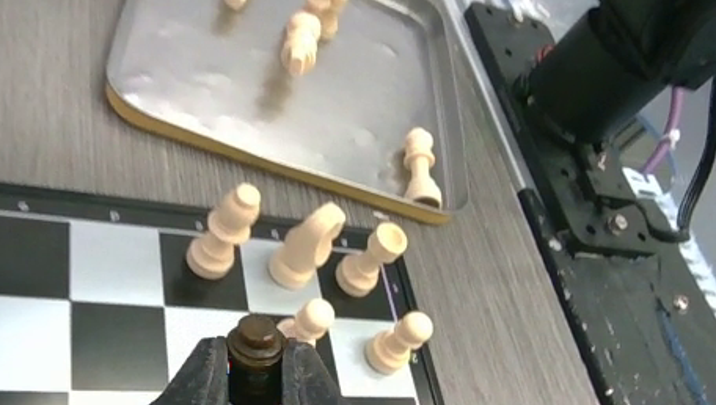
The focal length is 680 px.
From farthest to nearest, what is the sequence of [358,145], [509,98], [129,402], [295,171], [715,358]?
[509,98] → [715,358] → [358,145] → [295,171] → [129,402]

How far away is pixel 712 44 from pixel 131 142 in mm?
282

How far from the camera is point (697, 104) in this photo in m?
0.585

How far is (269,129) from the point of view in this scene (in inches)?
12.92

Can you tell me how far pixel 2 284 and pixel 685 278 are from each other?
0.373m

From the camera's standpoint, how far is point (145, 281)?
0.227 metres

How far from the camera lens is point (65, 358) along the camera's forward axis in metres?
0.197

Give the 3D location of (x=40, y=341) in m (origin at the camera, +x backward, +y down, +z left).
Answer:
(-0.196, 0.043, 0.098)

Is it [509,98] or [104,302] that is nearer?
[104,302]

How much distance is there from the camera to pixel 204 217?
0.258 metres

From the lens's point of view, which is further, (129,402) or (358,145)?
(358,145)

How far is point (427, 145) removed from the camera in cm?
35.4

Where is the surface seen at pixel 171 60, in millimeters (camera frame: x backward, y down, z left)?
(-324, -68, 90)

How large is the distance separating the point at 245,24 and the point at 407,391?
21.7 centimetres

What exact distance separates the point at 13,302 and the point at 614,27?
33.7 cm

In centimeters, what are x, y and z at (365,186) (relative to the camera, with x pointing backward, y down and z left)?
(-32.5, -0.7, -0.2)

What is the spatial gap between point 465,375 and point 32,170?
0.653 feet

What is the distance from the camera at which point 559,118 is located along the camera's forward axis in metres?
0.425

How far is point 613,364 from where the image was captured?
0.349 m

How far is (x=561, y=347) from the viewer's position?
0.339 metres

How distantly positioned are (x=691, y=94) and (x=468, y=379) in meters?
0.396

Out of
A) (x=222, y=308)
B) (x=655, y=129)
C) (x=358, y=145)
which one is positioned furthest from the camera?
(x=655, y=129)

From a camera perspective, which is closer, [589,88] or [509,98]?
[589,88]
